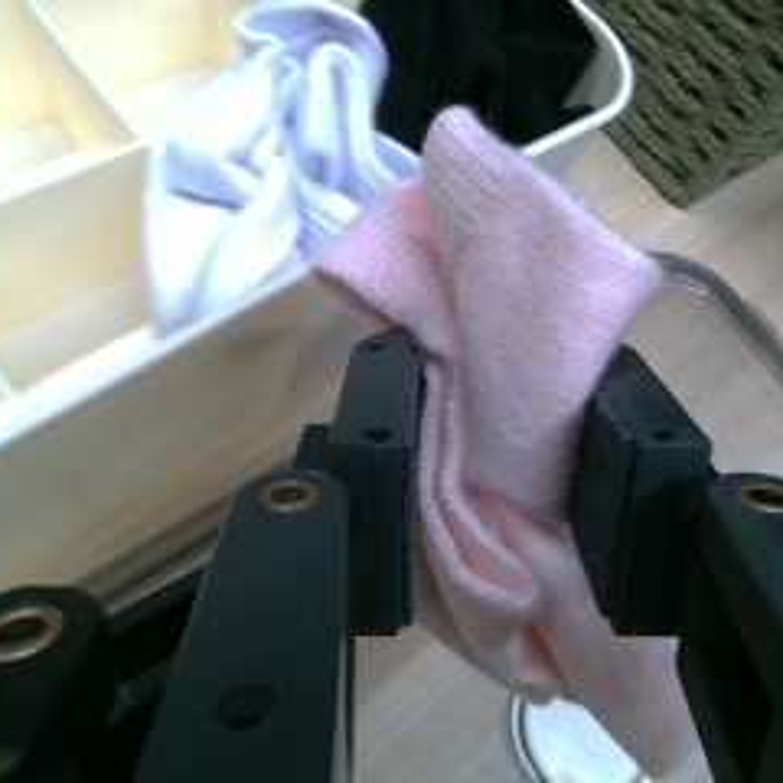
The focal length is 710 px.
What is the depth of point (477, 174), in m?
0.09
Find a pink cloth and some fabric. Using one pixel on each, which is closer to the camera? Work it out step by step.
Pink cloth: pixel (477, 259), depth ≈ 9.2 cm
Fabric: pixel (269, 164), depth ≈ 15.9 cm
Compare the depths: 9.2 < 15.9
Closer: pink cloth
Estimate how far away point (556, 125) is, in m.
0.20
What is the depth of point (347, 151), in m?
0.16
